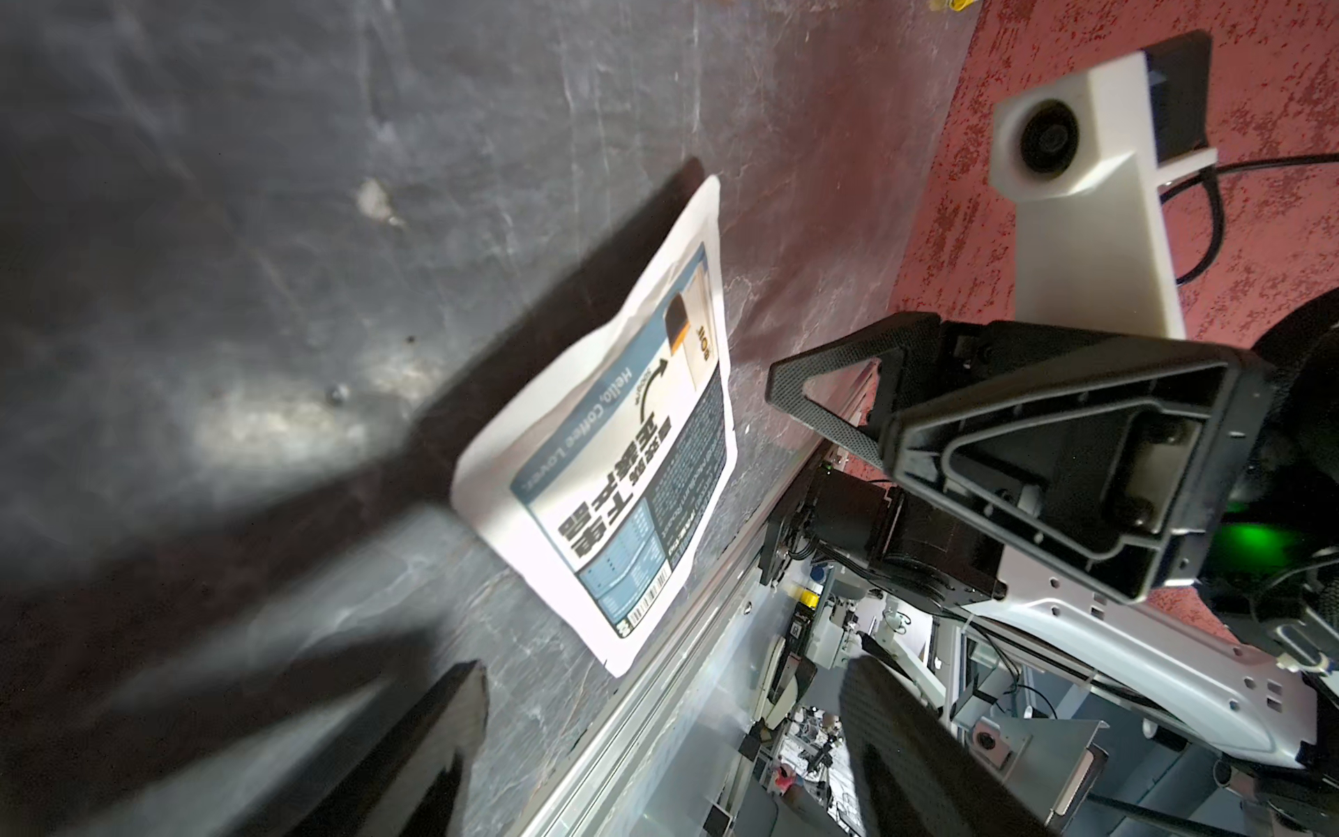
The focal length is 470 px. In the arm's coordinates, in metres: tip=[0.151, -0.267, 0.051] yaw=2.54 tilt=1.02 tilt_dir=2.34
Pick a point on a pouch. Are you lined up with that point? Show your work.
Pouch: at (622, 465)
Where the gripper would land if it went straight down: (540, 596)
Offset right in the picture ≈ 0.029 m
Offset up in the picture ≈ 0.018 m
Picture right, in the arm's axes = (cos(yaw), sin(yaw)) = (cos(2.54), sin(2.54)) = (-0.824, 0.566)
Picture up, in the arm's axes = (-sin(yaw), cos(yaw)) = (-0.566, -0.824)
Move = offset right × picture right + offset up × picture up = 0.029 × (-0.824, 0.566) + 0.018 × (-0.566, -0.824) = (-0.034, 0.002) m
Target = tip + move = (0.151, -0.267) + (-0.034, 0.002) = (0.117, -0.265) m
Distance to move = √((-0.034)² + 0.002²) = 0.034 m
Lined up (within 0.02 m)? 0.034 ≥ 0.02, so no
